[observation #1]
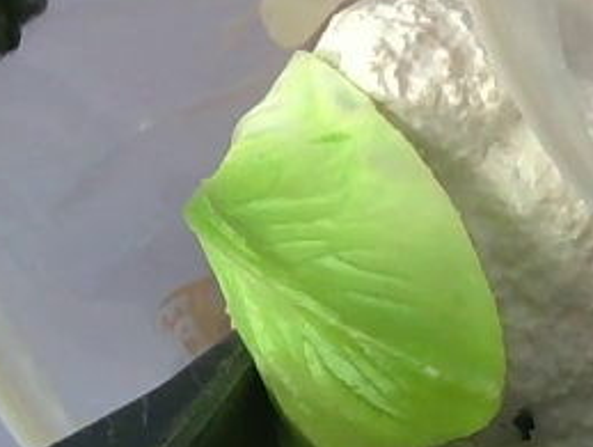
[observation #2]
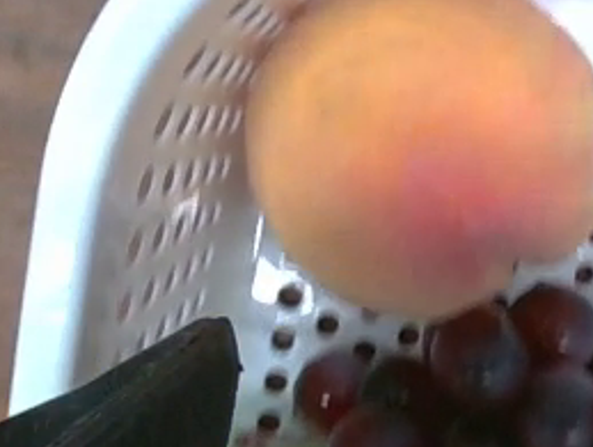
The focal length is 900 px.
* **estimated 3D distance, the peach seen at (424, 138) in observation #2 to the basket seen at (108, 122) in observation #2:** 2.0 inches
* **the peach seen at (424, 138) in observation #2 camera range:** 5.9 inches
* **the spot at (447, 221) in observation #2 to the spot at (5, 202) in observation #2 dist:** 5.0 inches
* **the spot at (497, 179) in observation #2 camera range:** 5.9 inches
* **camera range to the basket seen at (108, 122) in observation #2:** 5.6 inches
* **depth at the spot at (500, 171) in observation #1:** 4.7 inches
